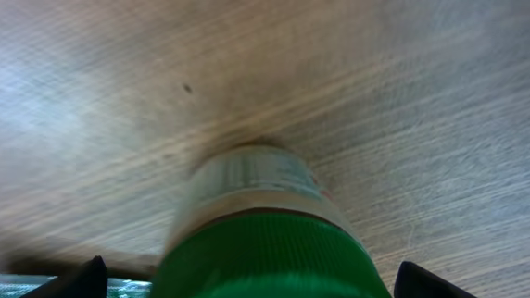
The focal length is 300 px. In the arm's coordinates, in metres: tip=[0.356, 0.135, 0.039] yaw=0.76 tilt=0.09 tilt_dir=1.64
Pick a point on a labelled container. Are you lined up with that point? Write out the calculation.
Labelled container: at (267, 271)
Spot straight below the gripper: (244, 200)
Error right in the image ≈ 0.002 m
Error up in the image ≈ 0.024 m (measured parallel to the ground, though from here the point appears below the landing spot)
Image right, in the arm's axes = (cos(yaw), sin(yaw)) = (cos(0.76), sin(0.76)) = (0.725, 0.689)
Image up, in the arm's axes = (-sin(yaw), cos(yaw)) = (-0.689, 0.725)
Move = error right × image right + error up × image up = 0.002 × (0.725, 0.689) + 0.024 × (-0.689, 0.725) = (-0.015, 0.019) m
Target = tip + move = (0.356, 0.135) + (-0.015, 0.019) = (0.341, 0.154) m
Length of the move = √((-0.015)² + 0.019²) = 0.024 m
Lined up (within 0.02 m)? 0.024 ≥ 0.02, so no
